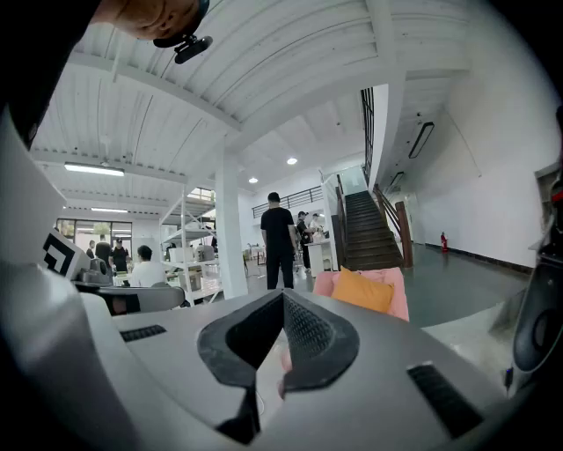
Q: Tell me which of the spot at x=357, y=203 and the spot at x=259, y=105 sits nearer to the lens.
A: spot at x=259, y=105
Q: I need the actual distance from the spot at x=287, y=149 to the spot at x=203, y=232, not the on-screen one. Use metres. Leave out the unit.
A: 5.21
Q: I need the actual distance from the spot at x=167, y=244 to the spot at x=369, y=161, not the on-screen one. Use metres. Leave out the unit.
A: 6.29
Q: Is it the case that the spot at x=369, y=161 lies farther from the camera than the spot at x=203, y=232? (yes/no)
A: Yes.
